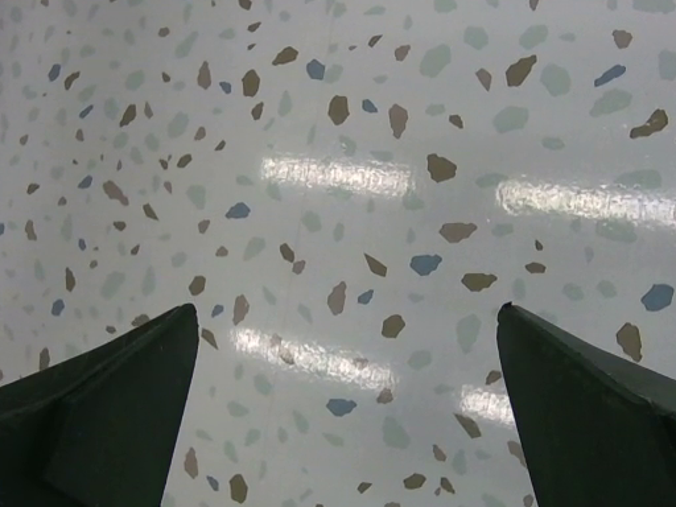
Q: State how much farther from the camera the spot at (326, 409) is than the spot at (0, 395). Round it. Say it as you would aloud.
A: twenty-four centimetres
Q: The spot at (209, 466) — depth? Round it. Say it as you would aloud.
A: thirty-six centimetres
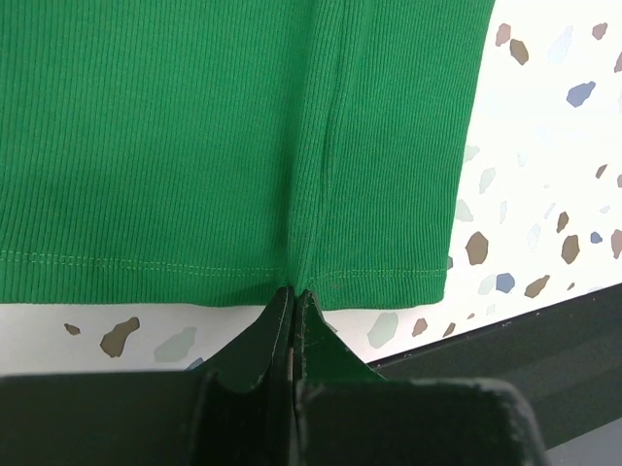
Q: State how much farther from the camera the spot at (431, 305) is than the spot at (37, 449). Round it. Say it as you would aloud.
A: seventeen centimetres
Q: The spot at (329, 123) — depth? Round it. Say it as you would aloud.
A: fifteen centimetres
